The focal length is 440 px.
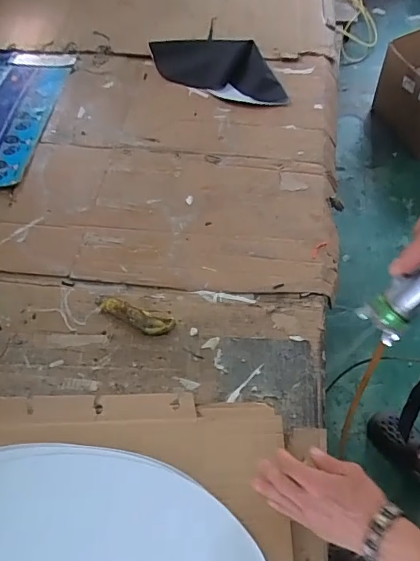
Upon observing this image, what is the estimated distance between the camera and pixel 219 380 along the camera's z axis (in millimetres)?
721

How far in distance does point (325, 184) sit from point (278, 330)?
390 millimetres

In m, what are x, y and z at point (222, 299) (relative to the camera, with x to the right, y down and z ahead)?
(0.026, 0.035, 0.818)

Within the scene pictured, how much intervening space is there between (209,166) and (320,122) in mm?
308

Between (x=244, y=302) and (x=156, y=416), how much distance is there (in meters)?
0.27

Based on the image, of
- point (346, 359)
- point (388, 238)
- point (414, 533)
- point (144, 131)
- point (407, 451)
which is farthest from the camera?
point (388, 238)

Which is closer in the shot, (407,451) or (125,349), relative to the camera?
(125,349)

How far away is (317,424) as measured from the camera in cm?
68.1

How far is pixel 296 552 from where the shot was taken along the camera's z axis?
1.830 ft

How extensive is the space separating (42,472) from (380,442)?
41.18 inches

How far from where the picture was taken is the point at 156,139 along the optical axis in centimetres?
107.7

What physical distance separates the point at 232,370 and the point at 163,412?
0.451 ft

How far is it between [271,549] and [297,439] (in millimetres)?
148

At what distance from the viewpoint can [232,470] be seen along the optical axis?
1.971 ft

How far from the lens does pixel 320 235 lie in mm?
887

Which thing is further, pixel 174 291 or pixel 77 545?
pixel 174 291

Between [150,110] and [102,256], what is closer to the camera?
[102,256]

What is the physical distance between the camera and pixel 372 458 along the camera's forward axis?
1314mm

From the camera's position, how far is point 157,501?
0.59 m

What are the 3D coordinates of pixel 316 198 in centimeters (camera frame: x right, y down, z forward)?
(23.4, -17.8, 95.6)

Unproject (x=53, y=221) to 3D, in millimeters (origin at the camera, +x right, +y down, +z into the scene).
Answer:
(-320, -120, 954)

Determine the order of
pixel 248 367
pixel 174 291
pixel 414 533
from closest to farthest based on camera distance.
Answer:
pixel 414 533, pixel 248 367, pixel 174 291

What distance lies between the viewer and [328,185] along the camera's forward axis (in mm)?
975
